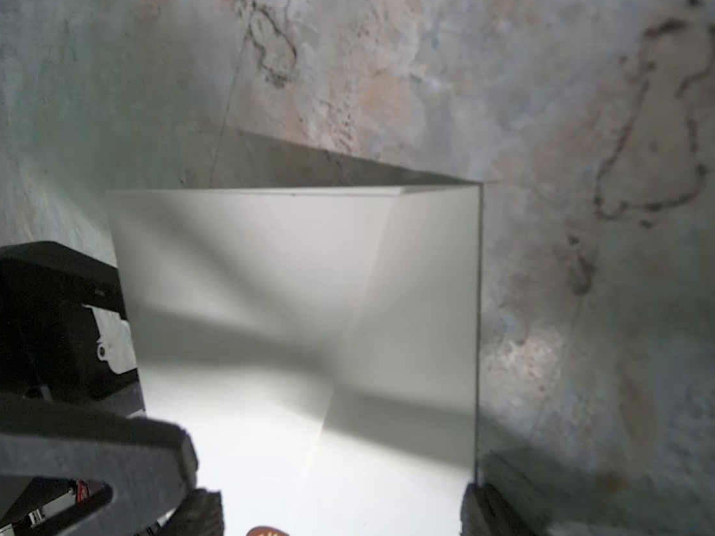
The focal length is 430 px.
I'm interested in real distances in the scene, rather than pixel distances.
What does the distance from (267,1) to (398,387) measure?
0.089 m

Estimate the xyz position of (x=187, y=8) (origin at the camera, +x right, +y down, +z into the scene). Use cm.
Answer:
(-4.8, -6.9, 11.9)

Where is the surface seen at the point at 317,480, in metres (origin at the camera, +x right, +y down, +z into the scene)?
(-0.011, 0.055, 0.122)

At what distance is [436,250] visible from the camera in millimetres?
87

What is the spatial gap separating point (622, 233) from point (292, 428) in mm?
92

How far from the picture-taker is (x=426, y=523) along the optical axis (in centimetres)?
10.6

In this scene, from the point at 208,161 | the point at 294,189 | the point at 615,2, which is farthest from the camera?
the point at 208,161

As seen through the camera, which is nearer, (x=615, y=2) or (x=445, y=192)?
(x=615, y=2)

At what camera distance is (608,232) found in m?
0.069

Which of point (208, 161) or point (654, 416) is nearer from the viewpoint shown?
point (654, 416)

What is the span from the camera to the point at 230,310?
12.3cm

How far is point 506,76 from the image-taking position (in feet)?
0.238

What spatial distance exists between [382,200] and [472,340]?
0.104ft

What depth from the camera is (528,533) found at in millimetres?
82

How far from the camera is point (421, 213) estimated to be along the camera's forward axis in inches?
3.41

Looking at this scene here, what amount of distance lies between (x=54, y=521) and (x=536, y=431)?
107 millimetres

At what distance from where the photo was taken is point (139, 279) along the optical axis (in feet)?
0.454

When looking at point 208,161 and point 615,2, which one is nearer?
point 615,2

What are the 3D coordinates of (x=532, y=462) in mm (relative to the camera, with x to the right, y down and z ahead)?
(33, 34, 85)

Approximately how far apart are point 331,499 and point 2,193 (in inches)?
12.94

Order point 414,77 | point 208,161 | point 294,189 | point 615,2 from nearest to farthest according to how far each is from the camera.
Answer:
1. point 615,2
2. point 414,77
3. point 294,189
4. point 208,161

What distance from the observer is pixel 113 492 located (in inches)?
3.72
